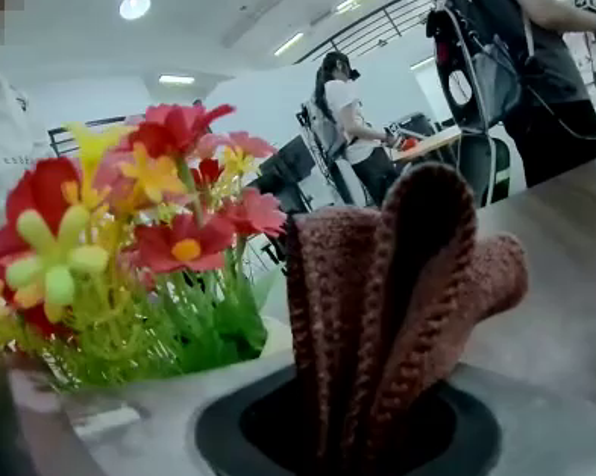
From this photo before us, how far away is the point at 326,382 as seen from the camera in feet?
0.22

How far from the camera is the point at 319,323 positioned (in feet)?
0.23

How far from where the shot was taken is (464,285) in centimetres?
5.3

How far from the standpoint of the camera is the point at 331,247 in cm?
7.3

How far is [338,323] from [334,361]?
12 millimetres

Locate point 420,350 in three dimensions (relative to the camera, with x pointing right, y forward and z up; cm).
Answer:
(3.2, 5.3, -3.2)

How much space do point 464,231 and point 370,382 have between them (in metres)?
0.06

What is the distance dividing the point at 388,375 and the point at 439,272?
34mm

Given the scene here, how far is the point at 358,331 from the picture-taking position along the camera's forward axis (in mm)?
68

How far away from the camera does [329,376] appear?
0.07 metres

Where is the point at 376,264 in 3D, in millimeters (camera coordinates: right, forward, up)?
(23, 65, -8)

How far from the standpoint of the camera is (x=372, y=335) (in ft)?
0.21

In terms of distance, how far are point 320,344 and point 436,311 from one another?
1.44 inches

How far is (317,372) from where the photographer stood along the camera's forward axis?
68 millimetres

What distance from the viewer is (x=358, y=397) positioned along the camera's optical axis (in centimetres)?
6.1

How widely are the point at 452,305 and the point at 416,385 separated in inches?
1.00

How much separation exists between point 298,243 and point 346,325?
0.03 m

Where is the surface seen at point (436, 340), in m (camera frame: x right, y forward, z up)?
(0.036, 0.052, -0.029)
